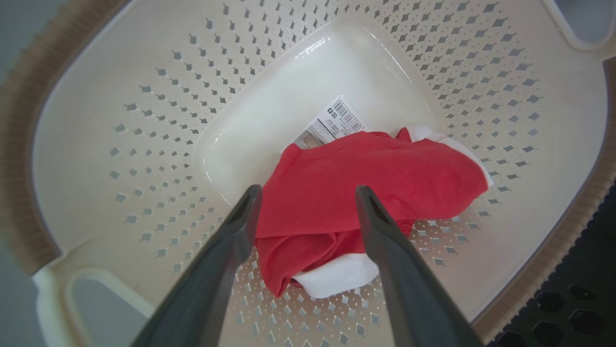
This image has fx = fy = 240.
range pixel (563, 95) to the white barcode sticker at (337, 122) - 182 millimetres
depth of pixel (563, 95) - 155 millimetres
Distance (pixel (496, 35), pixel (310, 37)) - 158 millimetres
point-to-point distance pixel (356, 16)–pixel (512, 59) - 139 millimetres
